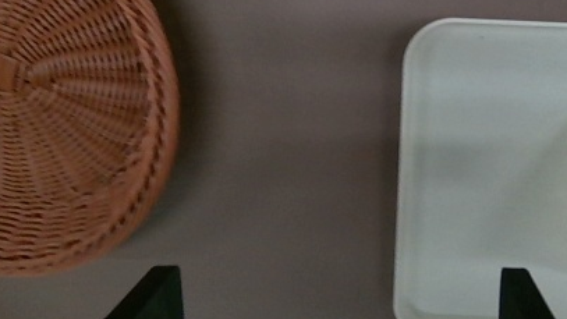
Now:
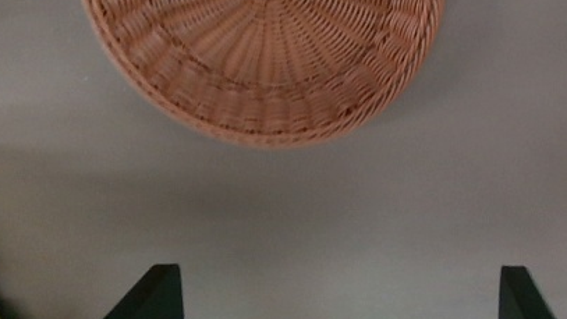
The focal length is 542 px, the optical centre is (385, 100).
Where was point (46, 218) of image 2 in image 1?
out of view
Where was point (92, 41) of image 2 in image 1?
out of view
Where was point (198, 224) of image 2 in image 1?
out of view
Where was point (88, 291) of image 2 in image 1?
out of view
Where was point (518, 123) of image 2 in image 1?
[307, 286]
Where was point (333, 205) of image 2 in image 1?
out of view
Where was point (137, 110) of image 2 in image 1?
out of view
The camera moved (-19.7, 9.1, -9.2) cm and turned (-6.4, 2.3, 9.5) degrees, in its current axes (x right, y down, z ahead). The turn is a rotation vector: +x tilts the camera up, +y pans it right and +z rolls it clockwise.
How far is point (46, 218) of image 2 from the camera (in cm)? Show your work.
Match in image 1: out of view, so can't triangulate
Depth ≈ 57.4 cm
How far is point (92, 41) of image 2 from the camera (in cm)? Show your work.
Match in image 1: out of view, so can't triangulate
Depth ≈ 50.1 cm
